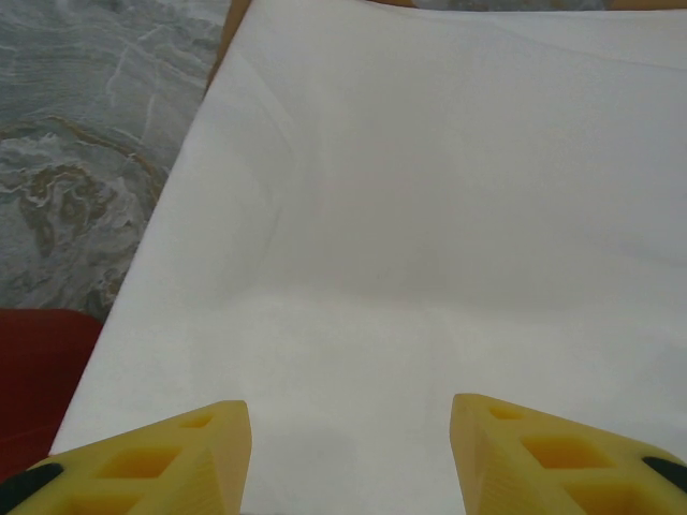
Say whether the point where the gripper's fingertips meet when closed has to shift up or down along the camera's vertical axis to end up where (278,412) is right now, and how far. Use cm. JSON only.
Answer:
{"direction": "down", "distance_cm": 1.8}

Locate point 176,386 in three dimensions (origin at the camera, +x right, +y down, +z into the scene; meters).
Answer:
(-0.057, 0.044, 0.142)

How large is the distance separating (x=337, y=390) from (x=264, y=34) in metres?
0.141

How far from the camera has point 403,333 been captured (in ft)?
0.489

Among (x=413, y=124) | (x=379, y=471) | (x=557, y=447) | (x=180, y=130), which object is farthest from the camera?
(x=180, y=130)

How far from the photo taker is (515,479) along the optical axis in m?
0.061

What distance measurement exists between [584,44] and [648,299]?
101mm

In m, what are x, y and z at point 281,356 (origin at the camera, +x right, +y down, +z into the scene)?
(-0.022, 0.035, 0.149)

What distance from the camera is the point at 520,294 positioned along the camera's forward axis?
0.148m

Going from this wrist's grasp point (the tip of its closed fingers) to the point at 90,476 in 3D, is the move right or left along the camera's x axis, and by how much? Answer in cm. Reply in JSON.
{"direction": "left", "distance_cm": 3.9}

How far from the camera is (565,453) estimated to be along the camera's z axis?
71mm

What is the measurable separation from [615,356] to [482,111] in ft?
0.333

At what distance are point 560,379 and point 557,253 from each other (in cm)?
4.4

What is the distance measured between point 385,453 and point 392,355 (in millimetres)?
33

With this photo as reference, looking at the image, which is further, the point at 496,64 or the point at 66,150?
the point at 66,150

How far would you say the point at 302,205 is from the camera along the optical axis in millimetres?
160

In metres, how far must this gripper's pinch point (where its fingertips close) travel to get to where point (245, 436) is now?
0.023

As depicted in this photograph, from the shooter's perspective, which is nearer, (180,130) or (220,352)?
(220,352)

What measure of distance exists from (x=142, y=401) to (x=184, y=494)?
0.299 ft

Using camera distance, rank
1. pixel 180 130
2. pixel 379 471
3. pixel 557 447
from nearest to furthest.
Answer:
1. pixel 557 447
2. pixel 379 471
3. pixel 180 130

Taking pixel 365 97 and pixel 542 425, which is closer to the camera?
pixel 542 425

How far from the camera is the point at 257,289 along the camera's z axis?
6.00 inches

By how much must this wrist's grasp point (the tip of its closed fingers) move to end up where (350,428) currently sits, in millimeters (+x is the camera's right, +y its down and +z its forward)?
(1, 24, 51)

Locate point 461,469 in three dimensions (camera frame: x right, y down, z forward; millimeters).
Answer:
(25, 45, 89)

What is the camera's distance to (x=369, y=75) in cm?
17.0

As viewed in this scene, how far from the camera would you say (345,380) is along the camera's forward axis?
147 mm

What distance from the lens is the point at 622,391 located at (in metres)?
0.140
